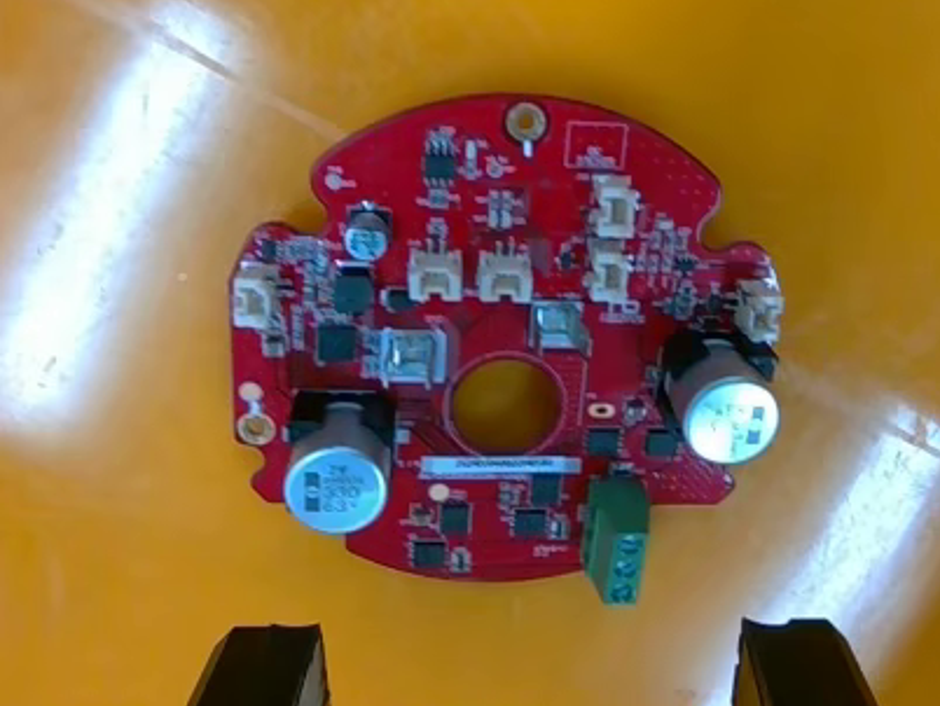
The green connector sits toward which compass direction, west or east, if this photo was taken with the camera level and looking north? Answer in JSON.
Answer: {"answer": "east"}
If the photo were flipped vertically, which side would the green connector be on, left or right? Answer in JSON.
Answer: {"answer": "right"}
